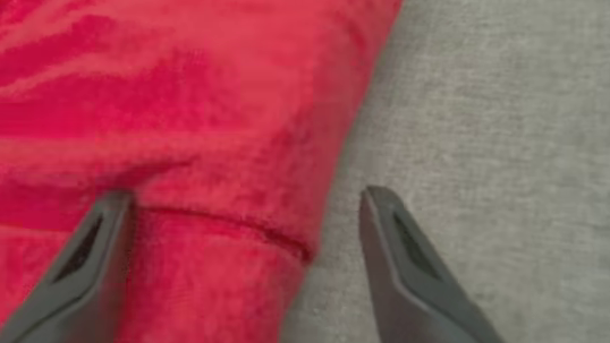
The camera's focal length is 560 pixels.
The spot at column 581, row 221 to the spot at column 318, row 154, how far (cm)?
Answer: Estimated: 4.9cm.
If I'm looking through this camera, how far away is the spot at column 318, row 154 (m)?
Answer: 0.104m, roughly.
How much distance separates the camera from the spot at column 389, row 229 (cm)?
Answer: I'd estimate 9.6cm.
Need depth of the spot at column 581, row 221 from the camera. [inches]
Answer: Depth: 4.2in.
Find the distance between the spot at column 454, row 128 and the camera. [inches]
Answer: Around 5.0in.
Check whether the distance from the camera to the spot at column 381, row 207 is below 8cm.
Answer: No.
